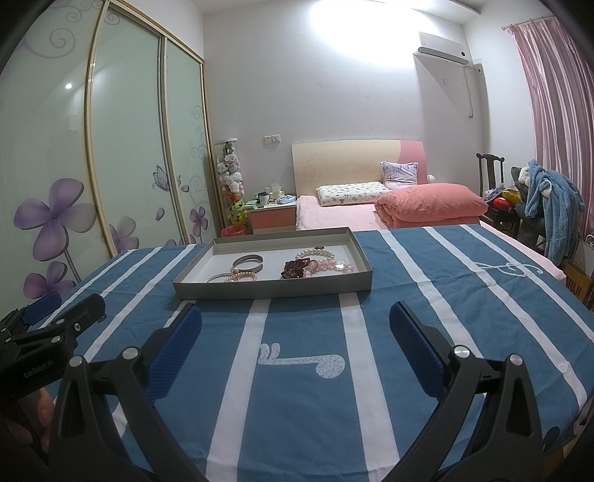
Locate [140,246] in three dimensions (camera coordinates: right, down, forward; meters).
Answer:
(-0.938, 0.030, 1.145)

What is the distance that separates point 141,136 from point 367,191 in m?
1.847

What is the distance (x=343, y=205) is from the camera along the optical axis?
1.918 meters

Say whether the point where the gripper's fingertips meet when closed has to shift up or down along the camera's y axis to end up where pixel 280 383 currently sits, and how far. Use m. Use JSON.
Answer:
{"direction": "down", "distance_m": 0.105}

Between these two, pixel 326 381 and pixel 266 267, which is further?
pixel 266 267

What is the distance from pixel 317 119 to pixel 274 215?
1.094 m

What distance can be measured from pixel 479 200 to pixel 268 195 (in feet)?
6.023

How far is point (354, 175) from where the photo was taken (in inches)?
87.45

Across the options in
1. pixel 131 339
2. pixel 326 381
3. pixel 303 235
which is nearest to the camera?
pixel 326 381

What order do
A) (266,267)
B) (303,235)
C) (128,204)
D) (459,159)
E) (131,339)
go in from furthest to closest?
(459,159) → (128,204) → (303,235) → (266,267) → (131,339)

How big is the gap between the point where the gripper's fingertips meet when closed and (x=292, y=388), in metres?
0.123

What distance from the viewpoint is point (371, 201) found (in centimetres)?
187.6

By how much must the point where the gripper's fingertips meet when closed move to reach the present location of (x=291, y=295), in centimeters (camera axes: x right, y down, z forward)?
(-0.7, 4.3, 20.3)

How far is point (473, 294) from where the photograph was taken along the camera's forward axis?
26.5 centimetres

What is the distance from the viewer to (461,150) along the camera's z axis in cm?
210.3

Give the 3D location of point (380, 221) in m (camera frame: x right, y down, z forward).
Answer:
(0.576, -0.136, 1.477)

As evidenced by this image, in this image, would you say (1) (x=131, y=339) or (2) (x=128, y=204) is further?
(2) (x=128, y=204)

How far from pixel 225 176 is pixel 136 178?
1079mm

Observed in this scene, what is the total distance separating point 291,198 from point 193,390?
2.112m

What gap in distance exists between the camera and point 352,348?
229 mm

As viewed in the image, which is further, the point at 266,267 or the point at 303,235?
the point at 303,235

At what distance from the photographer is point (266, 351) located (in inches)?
9.45

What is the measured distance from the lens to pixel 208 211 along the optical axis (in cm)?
213.1

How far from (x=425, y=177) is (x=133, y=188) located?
265.5 cm

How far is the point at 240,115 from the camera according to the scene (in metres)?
2.088

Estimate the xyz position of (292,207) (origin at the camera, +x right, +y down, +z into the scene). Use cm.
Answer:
(-3.5, -31.7, 208.8)

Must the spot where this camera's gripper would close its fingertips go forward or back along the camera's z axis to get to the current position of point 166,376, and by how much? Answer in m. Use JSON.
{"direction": "back", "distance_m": 0.067}
